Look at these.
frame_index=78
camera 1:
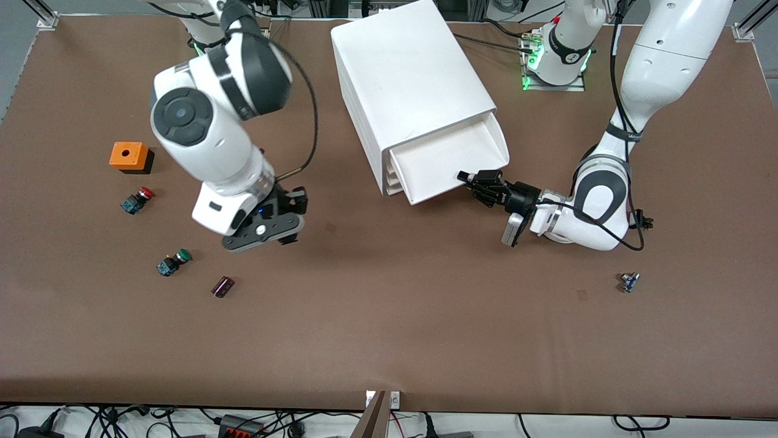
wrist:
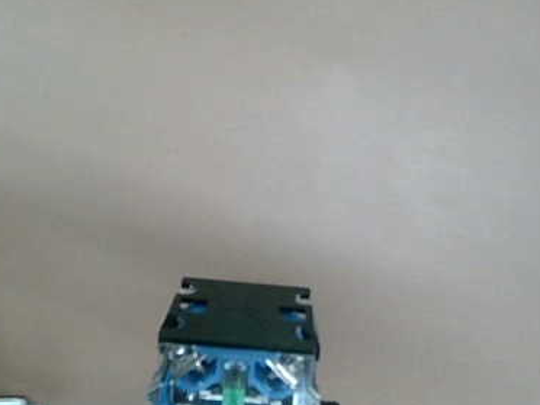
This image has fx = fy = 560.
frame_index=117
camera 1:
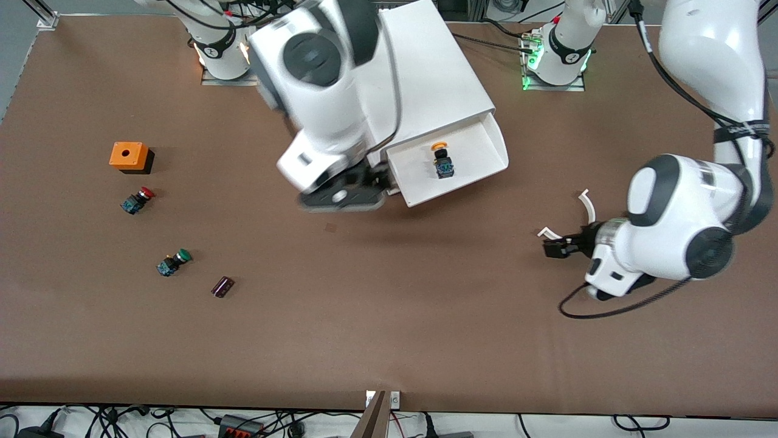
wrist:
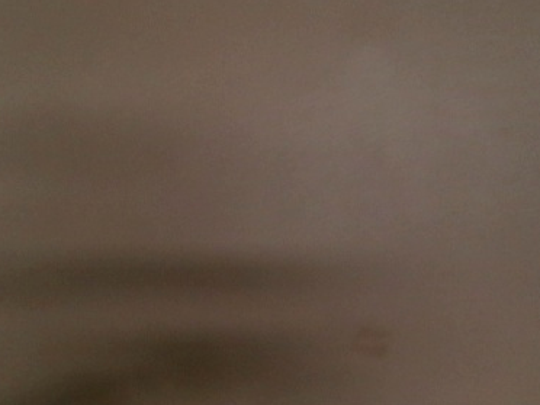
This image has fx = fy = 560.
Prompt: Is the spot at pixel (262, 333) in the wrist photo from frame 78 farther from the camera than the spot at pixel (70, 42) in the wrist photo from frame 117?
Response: no

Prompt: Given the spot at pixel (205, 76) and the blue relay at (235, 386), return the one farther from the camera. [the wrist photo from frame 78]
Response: spot at pixel (205, 76)

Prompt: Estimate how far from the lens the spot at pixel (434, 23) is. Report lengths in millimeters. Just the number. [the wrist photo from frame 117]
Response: 474

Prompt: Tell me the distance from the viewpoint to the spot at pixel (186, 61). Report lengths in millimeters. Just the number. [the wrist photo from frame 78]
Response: 463

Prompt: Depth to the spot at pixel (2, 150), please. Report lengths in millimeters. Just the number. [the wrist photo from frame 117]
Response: 501

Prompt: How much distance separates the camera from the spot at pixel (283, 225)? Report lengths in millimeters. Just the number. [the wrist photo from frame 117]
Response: 486

